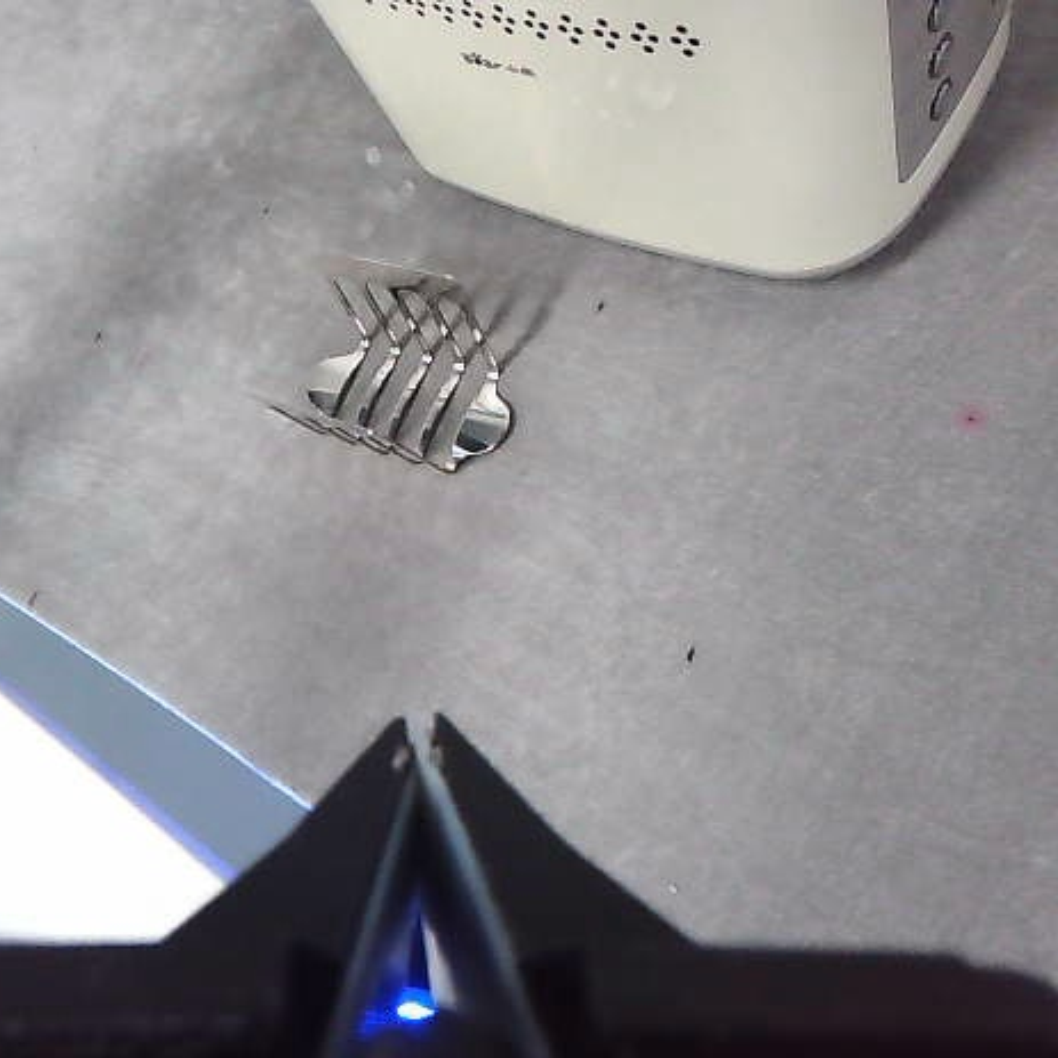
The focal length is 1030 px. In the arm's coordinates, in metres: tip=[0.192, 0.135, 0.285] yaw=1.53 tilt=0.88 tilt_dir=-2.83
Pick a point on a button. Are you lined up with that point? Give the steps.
Button: pixel (938, 67)
Going straight down, the gripper lands at: (724, 951)
Error right in the image ≈ 0.111 m
Error up in the image ≈ 0.266 m
Image right, in the arm's axes = (cos(yaw), sin(yaw)) = (cos(1.53), sin(1.53)) = (0.041, 0.999)
Image up, in the arm's axes = (-sin(yaw), cos(yaw)) = (-0.999, 0.041)
Move = error right × image right + error up × image up = 0.111 × (0.041, 0.999) + 0.266 × (-0.999, 0.041) = (-0.261, 0.122) m
Goal = tip + move = (0.192, 0.135) + (-0.261, 0.122) = (-0.069, 0.257) m
Distance to move = √((-0.261)² + 0.122²) = 0.288 m
Lined up (within 0.02 m)? 0.288 ≥ 0.02, so no
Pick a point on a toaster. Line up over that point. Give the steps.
Toaster: pixel (746, 135)
Going straight down, the gripper lands at: (724, 951)
Error right in the image ≈ 0.048 m
Error up in the image ≈ 0.243 m
Image right, in the arm's axes = (cos(yaw), sin(yaw)) = (cos(1.53), sin(1.53)) = (0.041, 0.999)
Image up, in the arm's axes = (-sin(yaw), cos(yaw)) = (-0.999, 0.041)
Move = error right × image right + error up × image up = 0.048 × (0.041, 0.999) + 0.243 × (-0.999, 0.041) = (-0.241, 0.058) m
Goal = tip + move = (0.192, 0.135) + (-0.241, 0.058) = (-0.049, 0.193) m
Distance to move = √((-0.241)² + 0.058²) = 0.248 m
Lined up already (within 0.02 m)? 0.248 ≥ 0.02, so no
